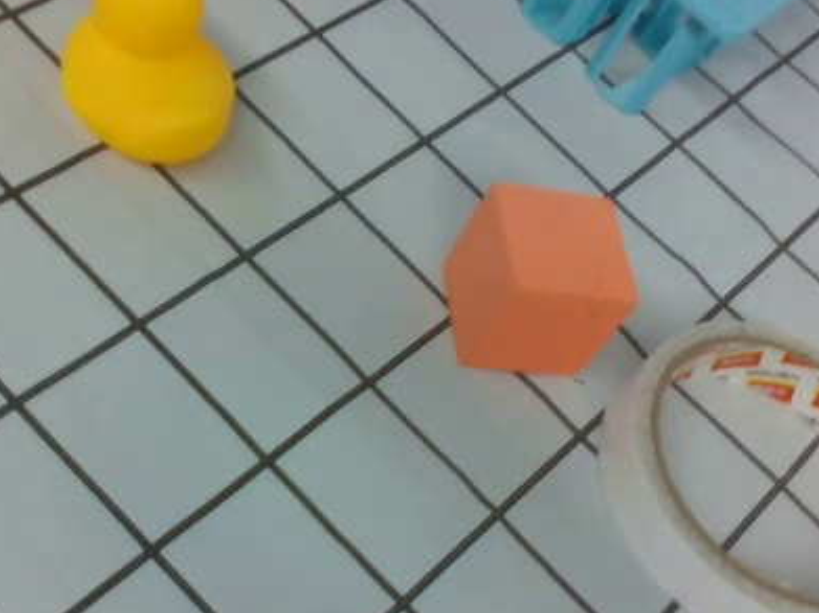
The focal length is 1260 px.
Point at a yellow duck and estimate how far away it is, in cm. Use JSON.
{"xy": [147, 59], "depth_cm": 33.4}
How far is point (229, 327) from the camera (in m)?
0.33
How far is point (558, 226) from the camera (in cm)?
33.4
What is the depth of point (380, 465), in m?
0.33
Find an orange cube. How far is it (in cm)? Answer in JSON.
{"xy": [541, 279], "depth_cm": 32.3}
